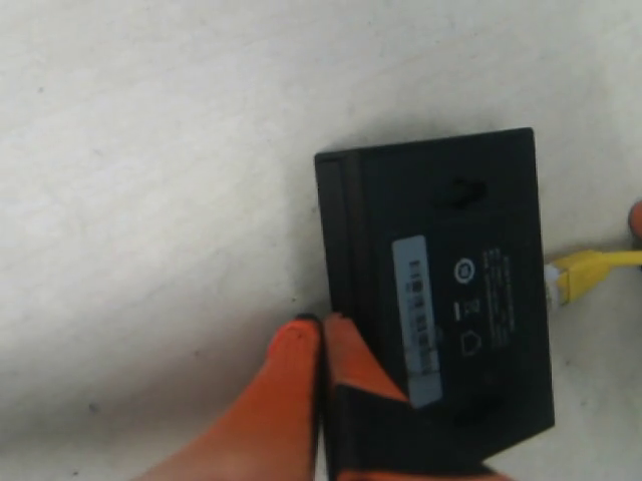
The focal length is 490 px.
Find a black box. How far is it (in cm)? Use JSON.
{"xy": [431, 222], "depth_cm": 10.9}
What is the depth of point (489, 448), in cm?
12.0
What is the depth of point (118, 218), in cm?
10.6
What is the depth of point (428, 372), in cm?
11.1
